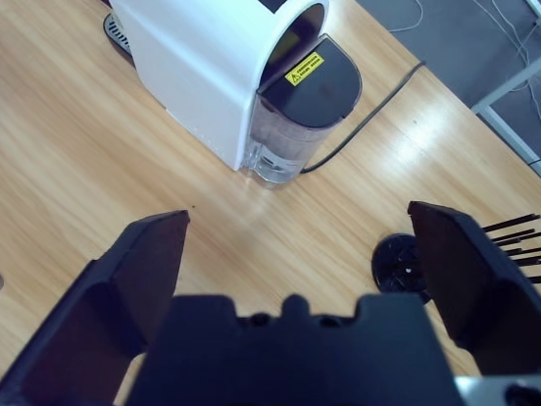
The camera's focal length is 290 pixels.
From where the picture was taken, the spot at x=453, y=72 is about 1725mm away.
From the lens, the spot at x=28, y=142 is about 373mm away.
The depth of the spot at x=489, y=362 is 70mm.
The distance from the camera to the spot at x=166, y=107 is 418mm.
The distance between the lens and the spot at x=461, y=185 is 487mm.
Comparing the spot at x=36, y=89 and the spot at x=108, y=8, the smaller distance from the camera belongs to the spot at x=36, y=89.
